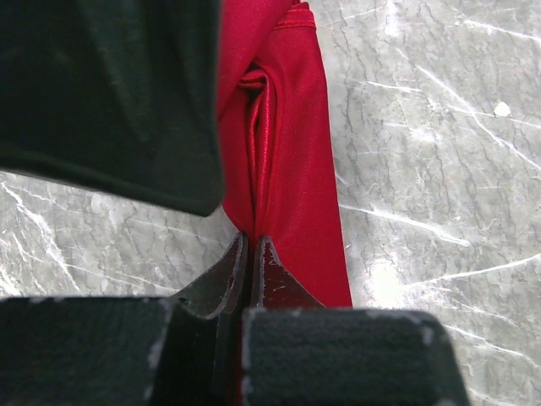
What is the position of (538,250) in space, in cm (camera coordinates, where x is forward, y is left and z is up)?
(18.7, -15.4, -2.6)

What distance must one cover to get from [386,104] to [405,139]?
0.02 metres

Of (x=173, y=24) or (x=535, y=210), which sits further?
(x=535, y=210)

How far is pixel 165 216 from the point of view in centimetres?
19.7

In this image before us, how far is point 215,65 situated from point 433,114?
15.8cm

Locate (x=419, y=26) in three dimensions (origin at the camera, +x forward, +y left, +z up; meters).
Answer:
(0.198, -0.091, 0.108)

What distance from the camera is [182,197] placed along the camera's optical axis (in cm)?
8.8

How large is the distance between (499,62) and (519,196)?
0.08 metres

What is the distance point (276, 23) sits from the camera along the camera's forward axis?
179 mm

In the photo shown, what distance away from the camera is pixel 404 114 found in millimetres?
195

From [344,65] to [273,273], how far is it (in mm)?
151

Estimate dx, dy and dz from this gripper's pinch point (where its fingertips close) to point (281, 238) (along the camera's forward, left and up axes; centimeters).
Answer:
(2.1, -1.2, 0.0)

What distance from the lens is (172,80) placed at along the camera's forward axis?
0.08 meters

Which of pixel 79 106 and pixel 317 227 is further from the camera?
pixel 317 227

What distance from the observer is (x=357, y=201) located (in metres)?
0.19

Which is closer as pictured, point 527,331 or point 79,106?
point 79,106

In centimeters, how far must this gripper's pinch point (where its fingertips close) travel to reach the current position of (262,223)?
1.2

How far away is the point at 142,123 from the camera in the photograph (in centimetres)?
7.3

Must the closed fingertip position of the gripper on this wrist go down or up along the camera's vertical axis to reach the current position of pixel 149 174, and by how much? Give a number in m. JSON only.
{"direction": "up", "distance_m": 0.025}

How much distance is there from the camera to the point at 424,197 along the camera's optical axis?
0.19m

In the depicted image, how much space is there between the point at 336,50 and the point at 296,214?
10.5 cm

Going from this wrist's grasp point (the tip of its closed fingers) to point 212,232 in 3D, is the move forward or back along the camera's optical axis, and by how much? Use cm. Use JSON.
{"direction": "forward", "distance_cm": 4.6}

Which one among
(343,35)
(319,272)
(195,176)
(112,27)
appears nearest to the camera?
(112,27)

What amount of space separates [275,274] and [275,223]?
0.07 m

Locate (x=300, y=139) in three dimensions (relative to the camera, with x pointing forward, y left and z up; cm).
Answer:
(17.9, -1.7, 3.5)

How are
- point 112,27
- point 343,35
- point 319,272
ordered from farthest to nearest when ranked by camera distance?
1. point 343,35
2. point 319,272
3. point 112,27

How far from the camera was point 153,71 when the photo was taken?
0.236 ft
